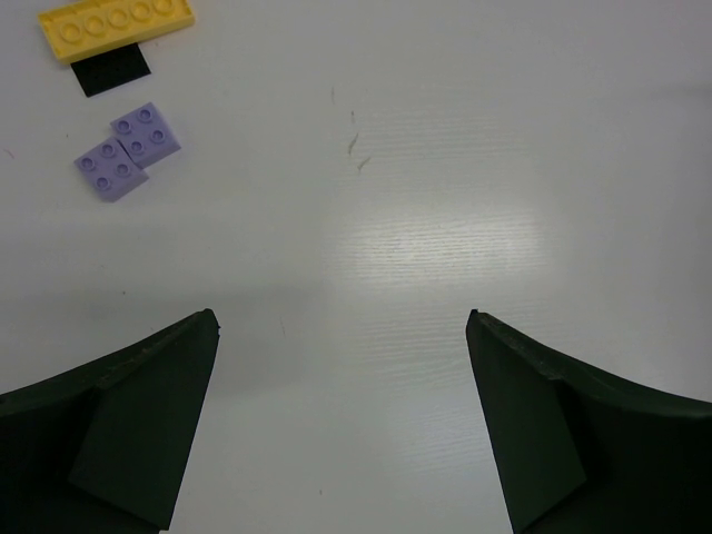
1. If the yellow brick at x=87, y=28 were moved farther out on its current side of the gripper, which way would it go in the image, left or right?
Left
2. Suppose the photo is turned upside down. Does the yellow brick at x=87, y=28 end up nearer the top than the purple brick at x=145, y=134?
No
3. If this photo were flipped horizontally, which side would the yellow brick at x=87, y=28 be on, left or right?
Right
